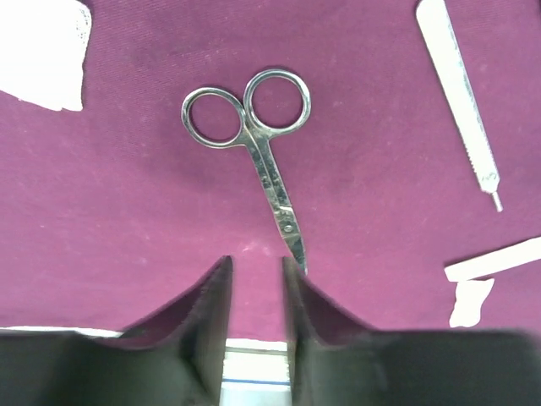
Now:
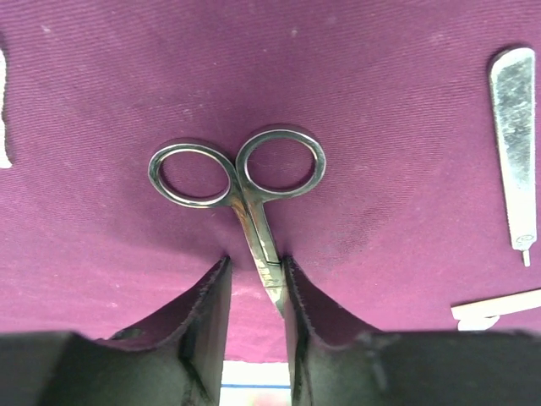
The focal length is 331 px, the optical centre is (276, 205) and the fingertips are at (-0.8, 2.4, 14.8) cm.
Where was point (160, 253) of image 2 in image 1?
[185, 196]
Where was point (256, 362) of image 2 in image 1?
[268, 340]
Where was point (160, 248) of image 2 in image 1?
[185, 189]
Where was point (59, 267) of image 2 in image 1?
[102, 217]
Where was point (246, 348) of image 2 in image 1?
[259, 321]
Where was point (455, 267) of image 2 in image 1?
[437, 215]
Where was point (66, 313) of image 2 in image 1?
[102, 273]
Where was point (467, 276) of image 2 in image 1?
[451, 225]
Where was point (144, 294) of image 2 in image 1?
[169, 248]
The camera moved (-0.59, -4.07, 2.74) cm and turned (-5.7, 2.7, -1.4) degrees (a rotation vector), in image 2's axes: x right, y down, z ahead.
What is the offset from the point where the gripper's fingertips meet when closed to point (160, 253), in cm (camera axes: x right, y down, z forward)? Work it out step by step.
Same point in image 1: (185, 196)
Lens distortion: small
Corrected for the turn = (185, 196) rotated by (5.7, -2.7, 1.4) degrees = (168, 160)
Parallax in y = 160 - 253 = -93 px
Pixels from centre = 160 - 205 = -45 px
Depth = (focal length * move down - pixels from centre * move ahead) / parallax = (331 * (-4.07) - (-45) * 2.74) / (-93) = (-1347.17 - (-123.3)) / (-93) = -1223.87 / (-93) = 13.2 cm
Right of the camera = (x - centre x) * depth / focal length = (160 - 276) * 13.2 / 331 = -4.6 cm
Down from the camera = (y - centre y) * depth / focal length = (253 - 205) * 13.2 / 331 = 1.9 cm
Offset = (right, down, depth) - fingertips = (-4.6, 1.9, 13.2) - (-0.8, 2.4, 14.8) = (-3.8, -0.5, -1.6) cm
Between the fingers? maybe
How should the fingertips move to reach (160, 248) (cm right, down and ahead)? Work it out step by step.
Same point in image 1: (185, 189)
Lens distortion: small
Corrected for the turn = (185, 189) rotated by (5.7, -2.7, 1.4) degrees = (168, 153)
Parallax in y = 153 - 248 = -95 px
Pixels from centre = 153 - 205 = -52 px
Depth = (focal length * move down - pixels from centre * move ahead) / parallax = (331 * (-4.07) - (-52) * 2.74) / (-95) = (-1347.17 - (-142.48)) / (-95) = -1204.69 / (-95) = 12.7 cm
Right of the camera = (x - centre x) * depth / focal length = (160 - 276) * 12.7 / 331 = -4.5 cm
Down from the camera = (y - centre y) * depth / focal length = (248 - 205) * 12.7 / 331 = 1.6 cm
Offset = (right, down, depth) - fingertips = (-4.5, 1.6, 12.7) - (-0.8, 2.4, 14.8) = (-3.7, -0.8, -2.1) cm
Between the fingers? no
